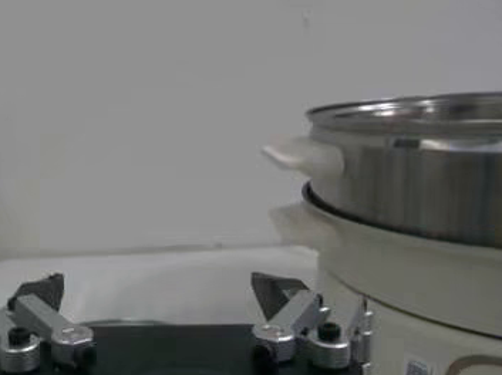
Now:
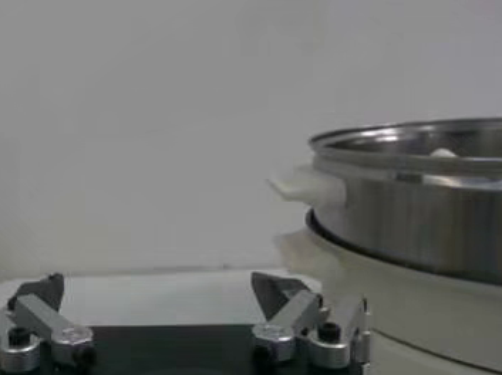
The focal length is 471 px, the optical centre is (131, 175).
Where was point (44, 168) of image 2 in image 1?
[38, 147]
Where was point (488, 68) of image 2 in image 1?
[484, 46]
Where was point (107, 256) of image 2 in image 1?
[101, 236]
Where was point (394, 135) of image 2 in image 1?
[391, 110]
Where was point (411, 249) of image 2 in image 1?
[408, 215]
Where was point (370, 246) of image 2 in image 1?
[367, 214]
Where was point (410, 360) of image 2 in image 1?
[405, 327]
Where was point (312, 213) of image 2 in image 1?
[308, 186]
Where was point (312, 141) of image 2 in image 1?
[309, 113]
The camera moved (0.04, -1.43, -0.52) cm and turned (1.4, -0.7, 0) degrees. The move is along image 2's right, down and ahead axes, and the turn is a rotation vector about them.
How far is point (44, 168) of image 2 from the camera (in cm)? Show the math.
Same point in image 1: (38, 147)
Lens distortion: small
With the camera's turn undone = (38, 147) rotated by (-1.4, 0.7, 0) degrees = (44, 159)
Shift in y = 159 - 168 = -9 px, too small to triangulate
Estimated depth ~ 72.3 cm
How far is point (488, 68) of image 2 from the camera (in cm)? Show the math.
Same point in image 1: (484, 46)
Lens distortion: too large to triangulate
Estimated depth ~ 63.4 cm
